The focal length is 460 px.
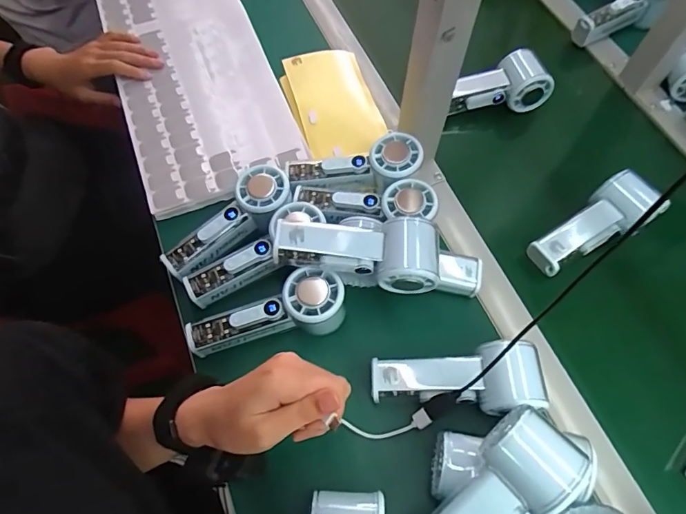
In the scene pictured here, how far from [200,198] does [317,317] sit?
0.719ft

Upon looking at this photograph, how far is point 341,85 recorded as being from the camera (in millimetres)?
614

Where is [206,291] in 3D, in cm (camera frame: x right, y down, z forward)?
(-13.7, 3.4, 45.8)

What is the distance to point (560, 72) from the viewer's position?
0.716 meters

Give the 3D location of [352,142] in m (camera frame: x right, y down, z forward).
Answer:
(0.012, -0.150, 0.602)

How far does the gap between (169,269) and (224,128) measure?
0.205 meters

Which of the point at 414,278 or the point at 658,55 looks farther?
the point at 658,55

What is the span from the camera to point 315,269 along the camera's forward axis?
432mm

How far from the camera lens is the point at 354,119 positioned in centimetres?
61.0

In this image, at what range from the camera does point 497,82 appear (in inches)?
23.43

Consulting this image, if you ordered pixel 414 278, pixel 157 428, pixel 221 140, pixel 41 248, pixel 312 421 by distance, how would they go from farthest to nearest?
pixel 41 248, pixel 221 140, pixel 414 278, pixel 157 428, pixel 312 421

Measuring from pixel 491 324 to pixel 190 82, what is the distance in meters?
0.488

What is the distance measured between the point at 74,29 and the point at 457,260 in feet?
3.039

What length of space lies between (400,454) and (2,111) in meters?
0.725

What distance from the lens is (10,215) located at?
0.624 meters

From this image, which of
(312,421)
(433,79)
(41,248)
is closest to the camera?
(312,421)

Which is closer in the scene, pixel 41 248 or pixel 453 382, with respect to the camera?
pixel 453 382

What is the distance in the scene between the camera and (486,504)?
0.331 meters

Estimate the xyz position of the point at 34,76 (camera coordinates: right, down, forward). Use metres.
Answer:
(-0.430, -0.252, 0.640)

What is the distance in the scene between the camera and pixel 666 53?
576 mm

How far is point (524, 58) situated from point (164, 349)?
0.697 meters

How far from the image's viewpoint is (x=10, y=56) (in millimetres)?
637

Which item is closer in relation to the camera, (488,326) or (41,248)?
(488,326)
